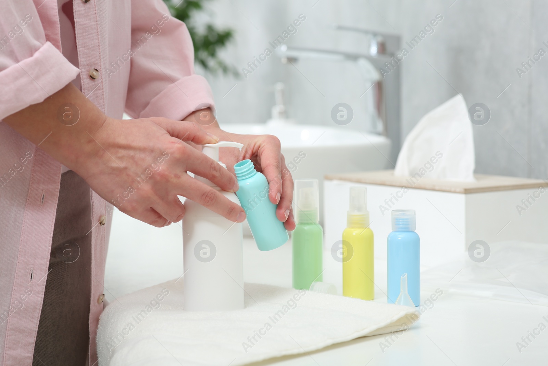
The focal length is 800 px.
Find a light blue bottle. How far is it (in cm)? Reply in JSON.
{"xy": [404, 256], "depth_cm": 89.5}
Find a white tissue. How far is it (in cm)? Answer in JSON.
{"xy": [440, 145], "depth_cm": 121.1}
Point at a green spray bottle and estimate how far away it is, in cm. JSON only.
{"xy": [307, 235], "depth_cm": 95.4}
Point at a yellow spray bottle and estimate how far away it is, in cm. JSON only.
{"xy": [358, 249], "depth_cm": 92.0}
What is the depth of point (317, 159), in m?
1.33
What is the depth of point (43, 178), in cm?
85.4
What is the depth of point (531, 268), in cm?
97.0
